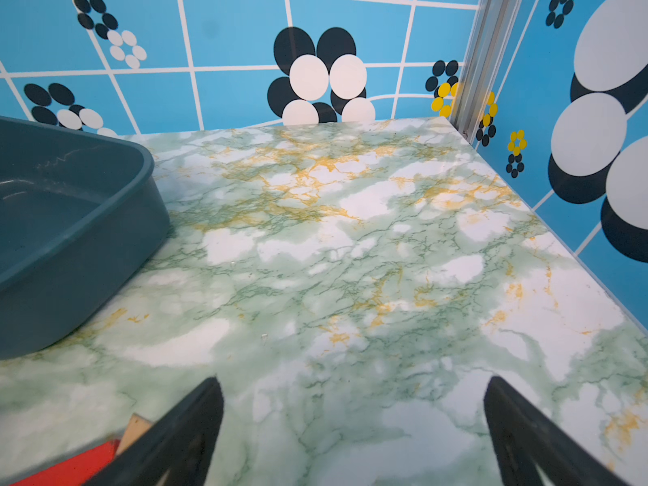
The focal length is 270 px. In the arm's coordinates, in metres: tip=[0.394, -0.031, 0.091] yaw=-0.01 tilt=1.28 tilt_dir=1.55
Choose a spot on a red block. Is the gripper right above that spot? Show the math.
Red block: at (78, 471)
Spot straight below the gripper: (341, 448)
Offset right in the picture ≈ -0.123 m
Offset up in the picture ≈ -0.013 m
Picture right, in the arm's axes = (cos(yaw), sin(yaw)) = (cos(-0.01), sin(-0.01)) = (1.000, -0.010)
Picture up, in the arm's axes = (-sin(yaw), cos(yaw)) = (0.010, 1.000)
Move = offset right × picture right + offset up × picture up = -0.123 × (1.000, -0.010) + (-0.013) × (0.010, 1.000) = (-0.123, -0.012) m
Target = tip + move = (0.394, -0.031) + (-0.123, -0.012) = (0.271, -0.043) m
Distance to move = √((-0.123)² + (-0.012)²) = 0.124 m
Lined up (within 0.02 m)? 0.124 ≥ 0.02, so no
